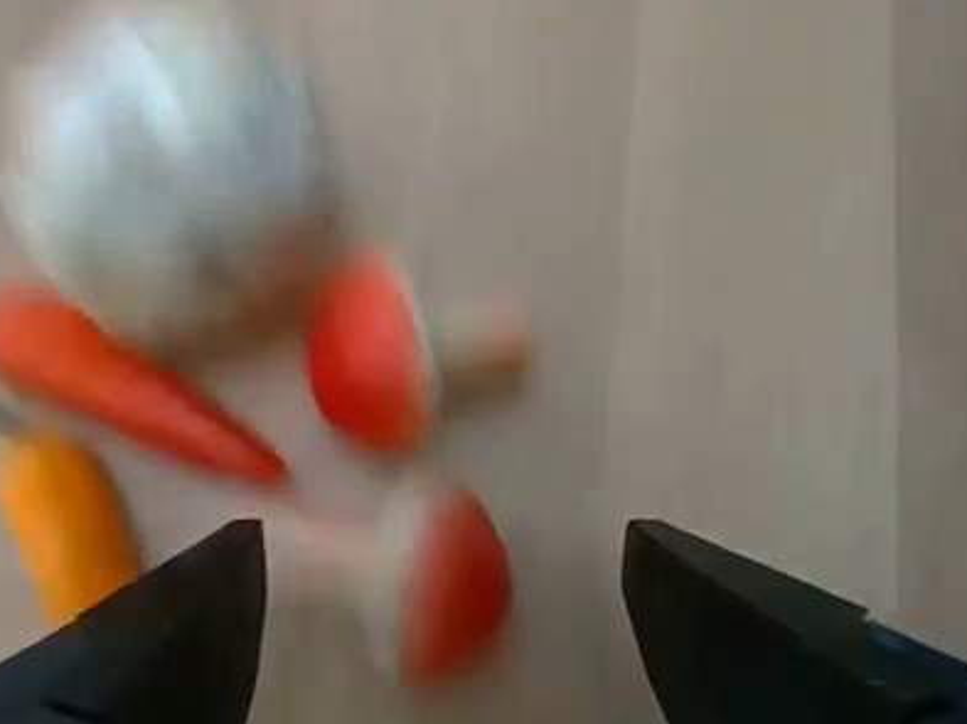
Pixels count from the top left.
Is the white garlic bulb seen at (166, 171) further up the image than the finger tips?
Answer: yes
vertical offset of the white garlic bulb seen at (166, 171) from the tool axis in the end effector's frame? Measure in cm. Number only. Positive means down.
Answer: -5.2
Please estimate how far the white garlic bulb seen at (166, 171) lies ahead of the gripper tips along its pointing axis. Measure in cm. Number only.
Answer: 0.8
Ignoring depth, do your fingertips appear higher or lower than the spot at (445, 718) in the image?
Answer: higher
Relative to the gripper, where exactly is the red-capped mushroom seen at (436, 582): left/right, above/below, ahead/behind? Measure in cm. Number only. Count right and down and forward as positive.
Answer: -0.2, 0.4, 0.3
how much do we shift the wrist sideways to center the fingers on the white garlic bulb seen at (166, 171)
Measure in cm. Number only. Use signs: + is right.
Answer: -3.7
